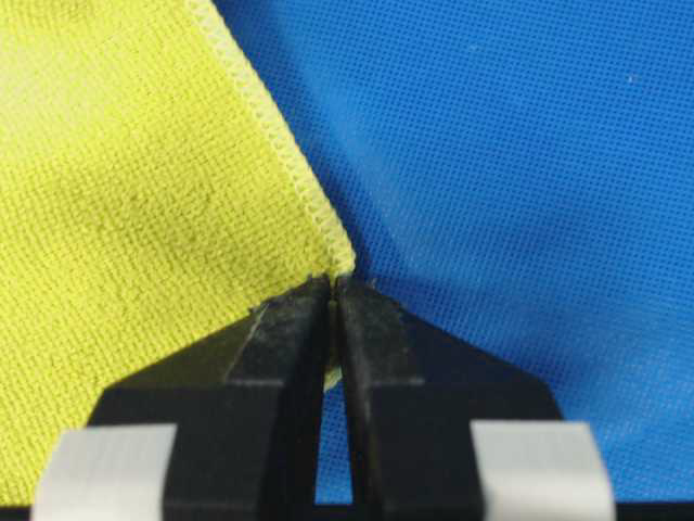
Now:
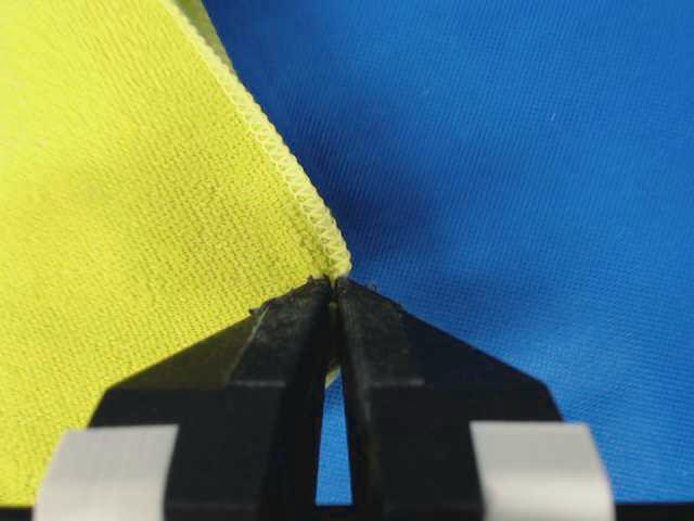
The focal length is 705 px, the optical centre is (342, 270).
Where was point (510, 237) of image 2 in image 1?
[574, 228]
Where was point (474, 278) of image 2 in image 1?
[530, 278]
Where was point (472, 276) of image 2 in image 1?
[527, 275]
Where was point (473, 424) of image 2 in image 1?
on the gripper
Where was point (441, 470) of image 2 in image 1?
on the gripper
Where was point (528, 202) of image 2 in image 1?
[598, 185]
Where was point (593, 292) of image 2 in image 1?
[676, 296]
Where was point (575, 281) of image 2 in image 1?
[653, 283]
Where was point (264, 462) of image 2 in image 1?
on the gripper
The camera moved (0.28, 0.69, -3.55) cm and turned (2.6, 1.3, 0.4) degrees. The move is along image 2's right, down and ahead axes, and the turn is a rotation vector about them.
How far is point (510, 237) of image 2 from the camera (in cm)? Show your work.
Same point in image 1: (574, 228)
Lens distortion: small
Corrected for the turn = (574, 228) rotated by (-2.6, -1.3, -0.4) degrees = (556, 259)
Disparity in x = 556 - 510 = 46 px
Pixels from centre = 556 - 342 = 214 px
Depth = (focal length × move right - pixels from centre × move ahead) / disparity = (705 × 0.28 - 214 × (-3.55)) / 46 = (197.4 - (-759.7)) / 46 = 957.1 / 46 = 20.8 cm
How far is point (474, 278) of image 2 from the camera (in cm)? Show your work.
Same point in image 1: (530, 278)
Lens distortion: small
Corrected for the turn = (530, 278) rotated by (-2.6, -1.3, -0.4) degrees = (513, 309)
Disparity in x = 513 - 474 = 39 px
Pixels from centre = 513 - 342 = 171 px
Depth = (focal length × move right - pixels from centre × move ahead) / disparity = (705 × 0.28 - 171 × (-3.55)) / 39 = (197.4 - (-607.05)) / 39 = 804.45 / 39 = 20.6 cm
